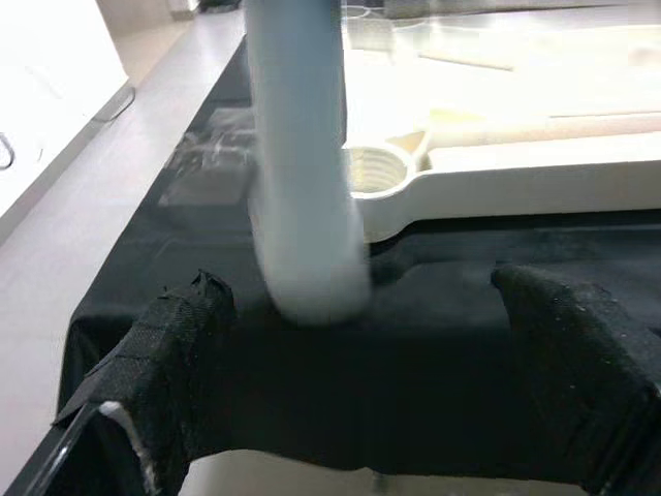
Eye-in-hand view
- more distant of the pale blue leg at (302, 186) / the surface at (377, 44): the surface at (377, 44)
